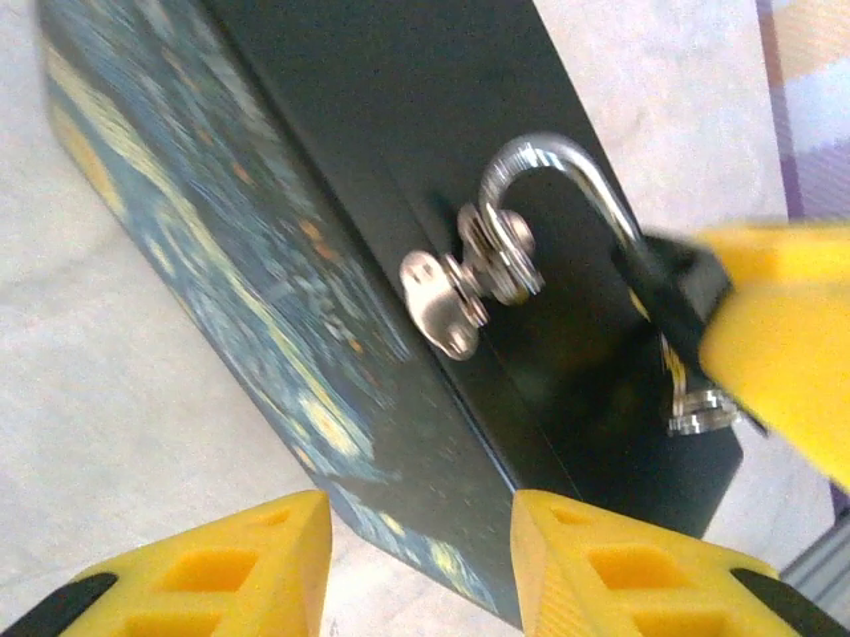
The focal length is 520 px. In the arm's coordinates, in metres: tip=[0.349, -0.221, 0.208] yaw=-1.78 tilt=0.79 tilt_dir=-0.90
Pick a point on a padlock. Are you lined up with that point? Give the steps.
Padlock: at (670, 284)
Spot straight below the gripper: (208, 436)
Gap right in the picture ≈ 0.034 m
Gap up in the picture ≈ 0.041 m
Picture right, in the arm's axes = (cos(yaw), sin(yaw)) = (cos(-1.78), sin(-1.78)) = (-0.208, -0.978)
Picture up, in the arm's axes = (-sin(yaw), cos(yaw)) = (0.978, -0.208)
Move = gap right * picture right + gap up * picture up = 0.034 * (-0.208, -0.978) + 0.041 * (0.978, -0.208) = (0.033, -0.042) m
New position = tip + move = (0.349, -0.221) + (0.033, -0.042) = (0.382, -0.263) m
Distance to move = sqrt(0.033^2 + (-0.042)^2) = 0.053 m
Lined up (within 0.02 m)? 0.053 >= 0.02, so no
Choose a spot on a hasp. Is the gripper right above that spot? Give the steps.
Hasp: at (465, 274)
Spot straight below the gripper: (208, 436)
Gap right in the picture ≈ 0.017 m
Gap up in the picture ≈ 0.047 m
Picture right, in the arm's axes = (cos(yaw), sin(yaw)) = (cos(-1.78), sin(-1.78)) = (-0.208, -0.978)
Picture up, in the arm's axes = (-sin(yaw), cos(yaw)) = (0.978, -0.208)
Move = gap right * picture right + gap up * picture up = 0.017 * (-0.208, -0.978) + 0.047 * (0.978, -0.208) = (0.042, -0.026) m
New position = tip + move = (0.349, -0.221) + (0.042, -0.026) = (0.391, -0.247) m
Distance to move = sqrt(0.042^2 + (-0.026)^2) = 0.049 m
Lined up (within 0.02 m)? 0.049 >= 0.02, so no
